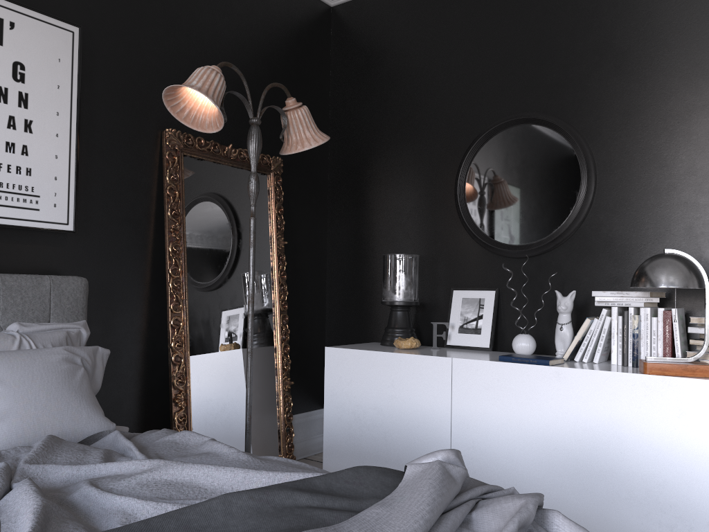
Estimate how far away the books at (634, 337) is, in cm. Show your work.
Edge pixels: (634, 307), (633, 367)
Physical size ≈ 32.1 cm
Size in pixels = sqrt((634 - 633)^2 + (367 - 307)^2) = 60 px
Focal length ≈ 610 px
Depth = focal length * physical size / size in pixels = 610 * 32.1 / 60 = 326.4 cm
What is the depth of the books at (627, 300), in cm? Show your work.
Edge pixels: (595, 298), (659, 300)
Physical size ≈ 34.6 cm
Size in pixels = sqrt((659 - 595)^2 + (300 - 298)^2) = 64 px
Depth = focal length * physical size / size in pixels = 610 * 34.6 / 64 = 329.8 cm
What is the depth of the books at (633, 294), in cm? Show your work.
Edge pixels: (591, 293), (665, 293)
Physical size ≈ 39.9 cm
Size in pixels = 665 - 591 = 74 px
Depth = focal length * physical size / size in pixels = 610 * 39.9 / 74 = 328.9 cm
